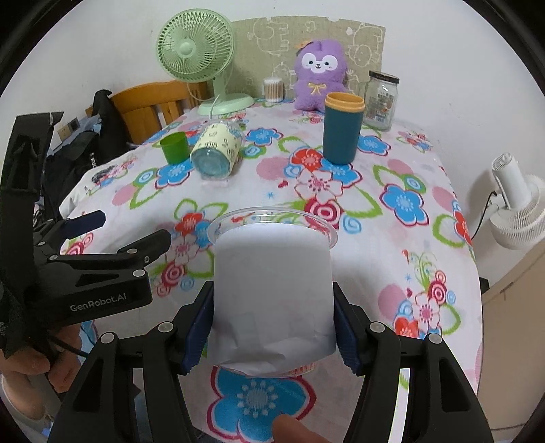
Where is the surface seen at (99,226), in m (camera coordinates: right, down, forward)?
(-0.190, -0.007, 0.175)

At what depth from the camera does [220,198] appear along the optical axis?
0.907 feet

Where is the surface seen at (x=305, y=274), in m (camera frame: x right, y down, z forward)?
(0.015, 0.019, 0.092)

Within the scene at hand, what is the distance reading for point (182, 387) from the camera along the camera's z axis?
0.13m

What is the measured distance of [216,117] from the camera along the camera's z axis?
489mm

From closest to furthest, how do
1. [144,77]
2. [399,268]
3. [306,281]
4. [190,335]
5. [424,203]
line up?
[190,335], [306,281], [399,268], [424,203], [144,77]

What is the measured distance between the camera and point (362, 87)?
0.45 meters

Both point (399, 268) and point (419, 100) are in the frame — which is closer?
point (399, 268)

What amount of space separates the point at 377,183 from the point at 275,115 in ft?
1.04

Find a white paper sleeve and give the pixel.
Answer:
[272,292]

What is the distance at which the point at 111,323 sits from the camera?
166 mm

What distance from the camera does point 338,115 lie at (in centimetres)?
24.9

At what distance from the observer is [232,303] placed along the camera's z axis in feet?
0.30

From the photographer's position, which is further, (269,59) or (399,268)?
(269,59)

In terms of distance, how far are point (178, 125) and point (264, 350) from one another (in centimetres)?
58.9

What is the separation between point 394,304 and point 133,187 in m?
0.43

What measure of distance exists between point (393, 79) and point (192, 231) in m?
0.49

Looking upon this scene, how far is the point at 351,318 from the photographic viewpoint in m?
0.08
